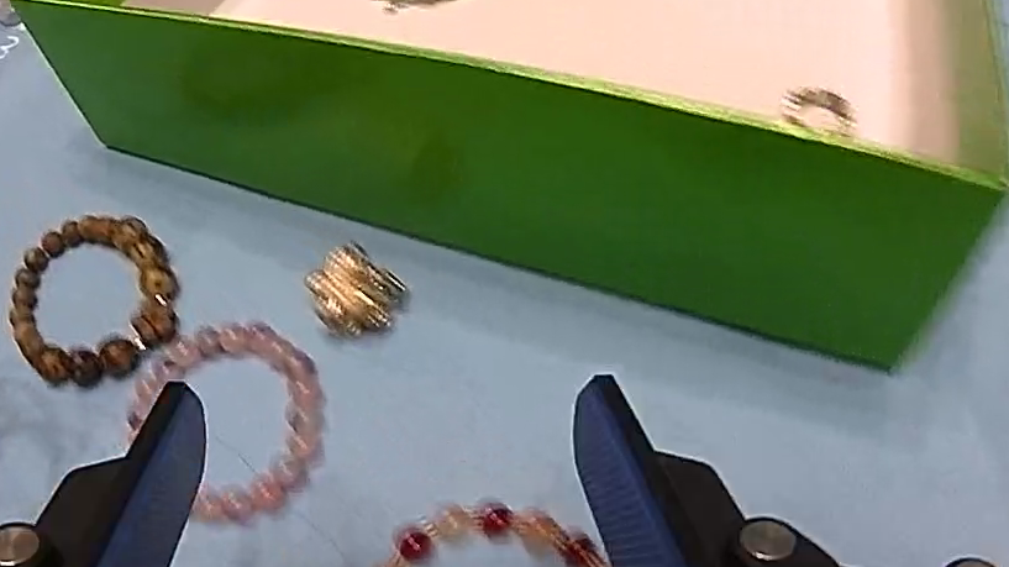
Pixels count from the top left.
Locate a green box with one point.
(531, 163)

